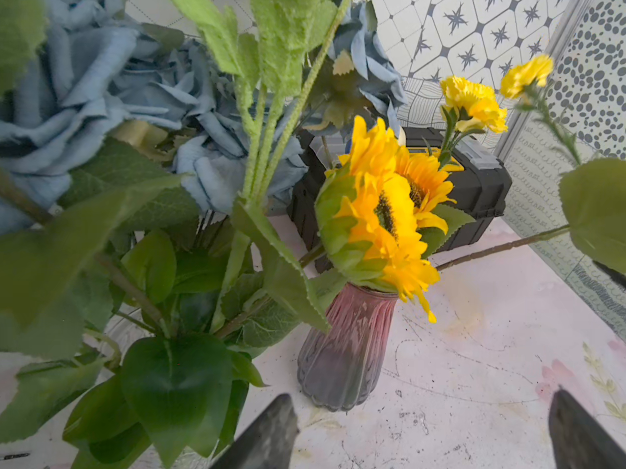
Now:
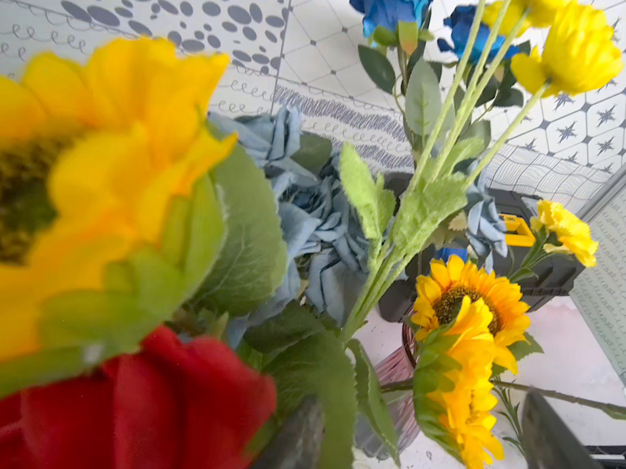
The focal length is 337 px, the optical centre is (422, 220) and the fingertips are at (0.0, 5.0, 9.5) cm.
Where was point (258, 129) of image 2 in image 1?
out of view
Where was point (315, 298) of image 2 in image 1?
[194, 192]
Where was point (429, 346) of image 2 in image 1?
[331, 178]
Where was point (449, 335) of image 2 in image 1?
[349, 162]
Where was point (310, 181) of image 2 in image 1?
[153, 45]
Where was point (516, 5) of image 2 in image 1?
out of view
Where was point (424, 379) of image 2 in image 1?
[326, 205]
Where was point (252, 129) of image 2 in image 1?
out of view
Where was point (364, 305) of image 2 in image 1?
[255, 180]
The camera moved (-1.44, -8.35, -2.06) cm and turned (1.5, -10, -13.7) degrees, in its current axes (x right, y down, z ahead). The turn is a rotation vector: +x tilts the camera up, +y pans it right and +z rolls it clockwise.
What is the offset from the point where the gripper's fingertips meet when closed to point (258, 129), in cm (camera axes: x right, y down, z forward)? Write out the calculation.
Match in image 1: out of view, so can't triangulate
Estimated depth ≈ 20.9 cm
Right of the camera ≈ -10.1 cm
Down from the camera ≈ -5.3 cm
Offset = (right, down, depth) − fingertips = (-10.1, -5.3, 20.9) − (0.0, 5.0, 9.5) = (-10.1, -10.3, 11.4) cm
Between the fingers? no
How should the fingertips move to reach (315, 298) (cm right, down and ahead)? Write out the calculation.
Match in image 1: (194, 192)
Lens distortion: small
Without the rotation = (194, 192) rotated by (-1.5, 10, 13.7) degrees = (282, 161)
Shift in y = 161 − 298 = -137 px
Pixels from centre = 161 − 220 = -59 px
Depth = (focal length × move down − pixels from centre × move ahead) / shift = (337 × (-8.35) − (-59) × (-2.06)) / (-137) = (-2813.95 − 121.54) / (-137) = -2935.49 / (-137) = 21.4 cm
Right of the camera ≈ -6.8 cm
Down from the camera ≈ 4.6 cm
Offset = (right, down, depth) − fingertips = (-6.8, 4.6, 21.4) − (0.0, 5.0, 9.5) = (-6.8, -0.4, 11.9) cm
Between the fingers? no
